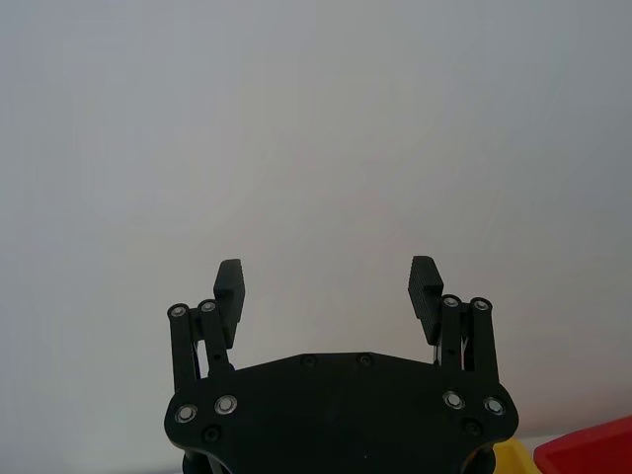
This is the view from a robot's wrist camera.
### I'd like the distance from the camera to the surface at [595, 187]. (in cm) Tell me briefly.
39.0 centimeters from the camera.

### i need the depth for the surface at [269, 400]
(in cm) Answer in a sentence.
Its depth is about 10.3 centimeters.

### How far away from the viewer does the surface at [531, 161] sit? (in cm) Tell me briefly.
37.9 centimeters or so.

